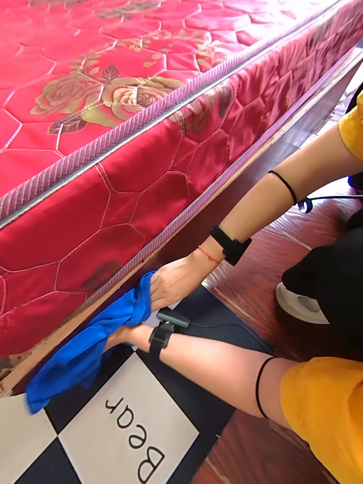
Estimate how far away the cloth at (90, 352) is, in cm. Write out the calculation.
Endpoints: (27, 409), (150, 297)
Physical size ≈ 30.0 cm
Apparent size = √((150 - 27)² + (409 - 297)²) = 166 px
Focal length ≈ 180 px
Distance from the camera = focal length · physical size / apparent size = 180 · 30.0 / 166 = 32.5 cm
